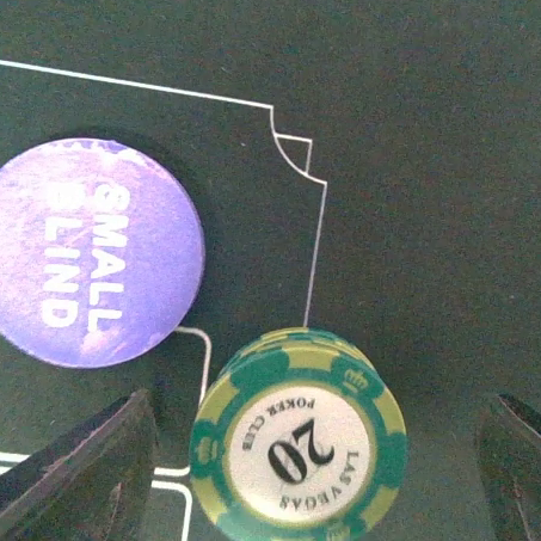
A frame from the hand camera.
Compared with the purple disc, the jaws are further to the right in the image.
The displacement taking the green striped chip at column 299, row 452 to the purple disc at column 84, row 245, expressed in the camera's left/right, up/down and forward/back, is 43 millimeters left, 37 millimeters up and 10 millimeters forward.
